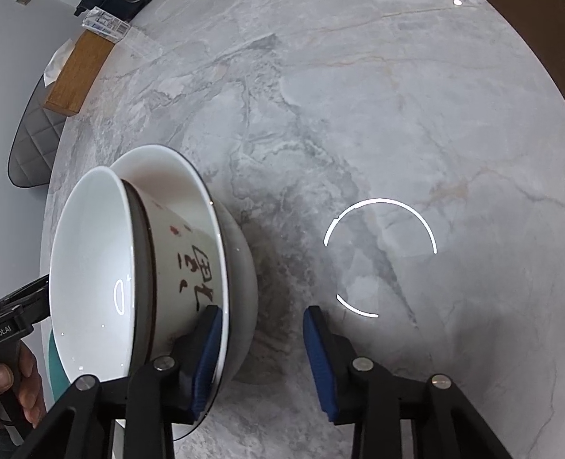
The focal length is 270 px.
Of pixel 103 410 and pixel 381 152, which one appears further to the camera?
pixel 381 152

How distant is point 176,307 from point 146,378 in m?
0.031

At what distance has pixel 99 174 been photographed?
0.354ft

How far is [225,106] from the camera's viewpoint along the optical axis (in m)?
0.184

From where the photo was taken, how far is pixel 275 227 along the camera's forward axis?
0.480 feet

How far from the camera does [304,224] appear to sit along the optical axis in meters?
0.138

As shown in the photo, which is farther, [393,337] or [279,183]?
[279,183]

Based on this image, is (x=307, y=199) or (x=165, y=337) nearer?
(x=165, y=337)

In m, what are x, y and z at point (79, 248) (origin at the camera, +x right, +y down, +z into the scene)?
(-0.125, 0.010, 0.134)

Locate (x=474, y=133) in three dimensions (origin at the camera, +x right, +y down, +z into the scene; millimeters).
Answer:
(95, -48, 103)

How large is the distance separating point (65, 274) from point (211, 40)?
24.8cm

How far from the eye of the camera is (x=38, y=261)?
703mm

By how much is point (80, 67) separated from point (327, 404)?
706 mm

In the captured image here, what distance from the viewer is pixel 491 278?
9.1 cm

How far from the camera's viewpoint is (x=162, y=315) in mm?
84

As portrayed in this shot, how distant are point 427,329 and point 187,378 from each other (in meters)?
0.098

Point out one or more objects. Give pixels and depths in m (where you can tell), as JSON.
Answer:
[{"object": "brown wooden tissue box", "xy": [79, 70], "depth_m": 0.401}, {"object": "innermost patterned bowl", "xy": [190, 265]}]

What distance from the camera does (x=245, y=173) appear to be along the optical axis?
16.3 centimetres
